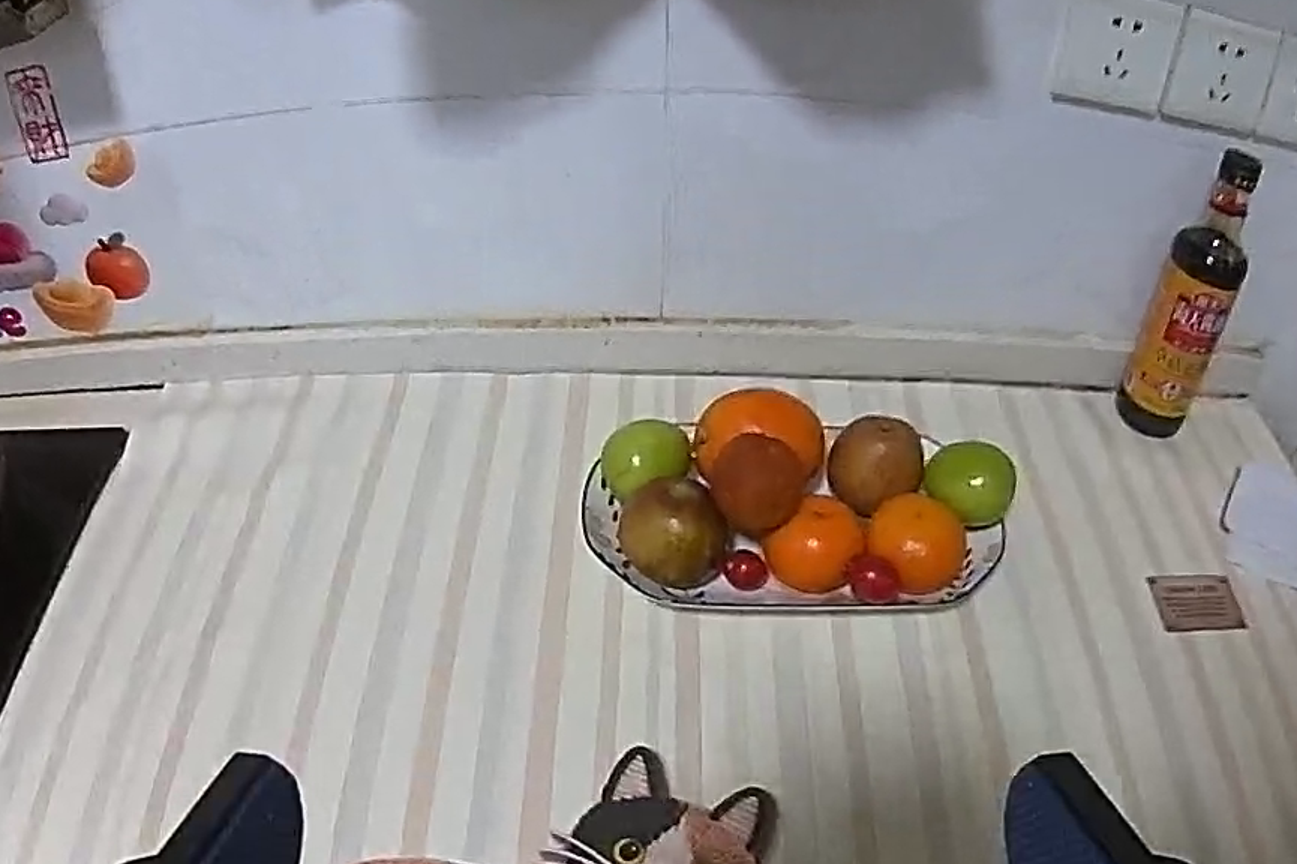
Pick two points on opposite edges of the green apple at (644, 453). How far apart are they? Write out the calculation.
Actual size: about 5.9 cm
Edges: (601, 473), (687, 435)
Size in pixels = sqrt((687 - 601)^2 + (473 - 435)^2) = 94 px
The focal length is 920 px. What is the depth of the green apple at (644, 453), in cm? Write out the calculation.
Depth = focal length * actual size / size in pixels = 920 * 5.9 / 94 = 57.7 cm
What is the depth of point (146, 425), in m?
0.664
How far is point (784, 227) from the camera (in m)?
0.625
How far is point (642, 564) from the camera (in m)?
0.532
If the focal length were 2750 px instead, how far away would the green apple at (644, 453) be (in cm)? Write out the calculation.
Depth = focal length * actual size / size in pixels = 2750 * 5.9 / 94 = 172.6 cm
